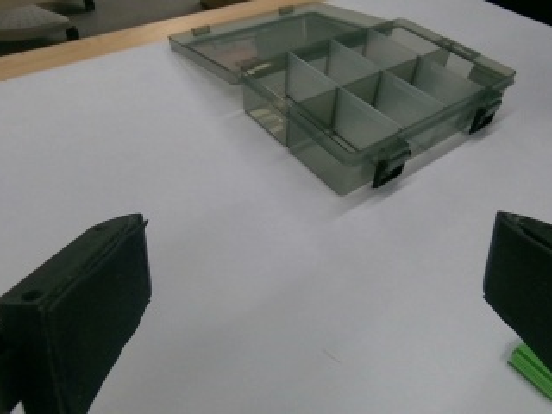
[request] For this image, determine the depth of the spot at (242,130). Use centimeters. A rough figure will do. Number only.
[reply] 31
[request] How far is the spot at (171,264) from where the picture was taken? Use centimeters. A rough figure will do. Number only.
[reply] 22
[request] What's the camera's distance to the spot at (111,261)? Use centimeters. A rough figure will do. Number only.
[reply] 7
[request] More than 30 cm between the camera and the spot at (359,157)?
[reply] No.
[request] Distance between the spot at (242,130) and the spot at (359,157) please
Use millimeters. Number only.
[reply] 115
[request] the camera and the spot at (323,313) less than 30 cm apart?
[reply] Yes.
